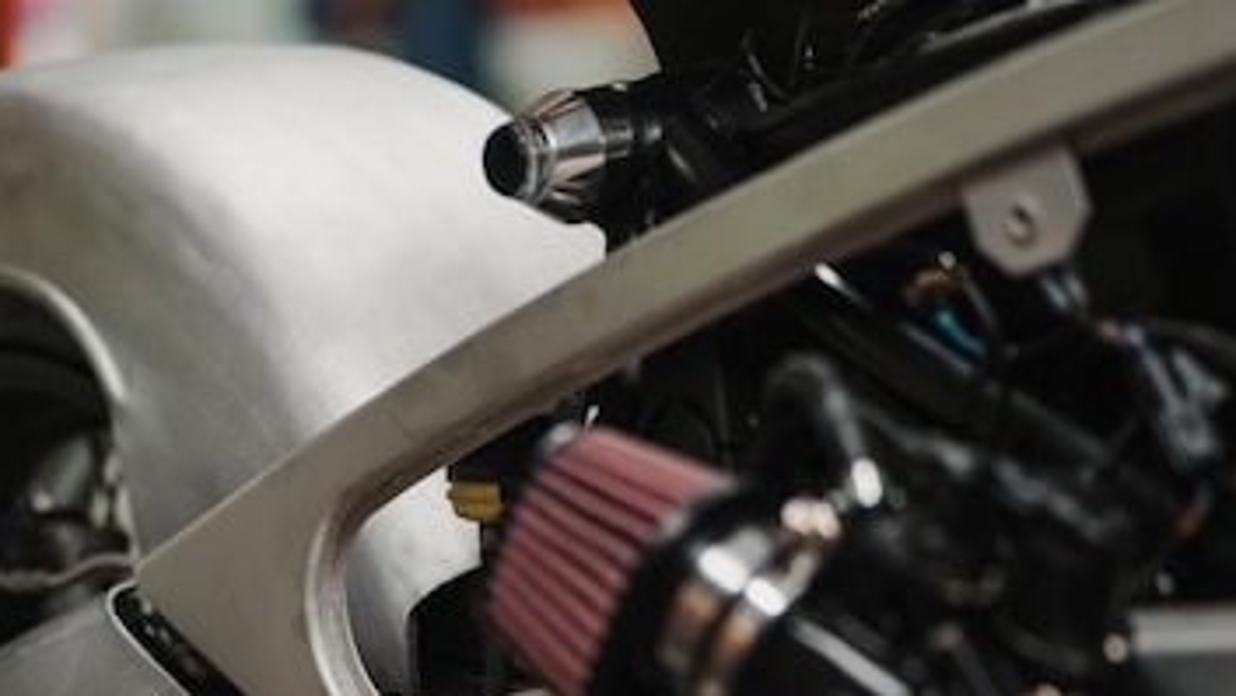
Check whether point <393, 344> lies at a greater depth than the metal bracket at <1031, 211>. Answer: yes
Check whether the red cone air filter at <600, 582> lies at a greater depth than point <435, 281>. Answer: no
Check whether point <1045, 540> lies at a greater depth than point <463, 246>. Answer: no
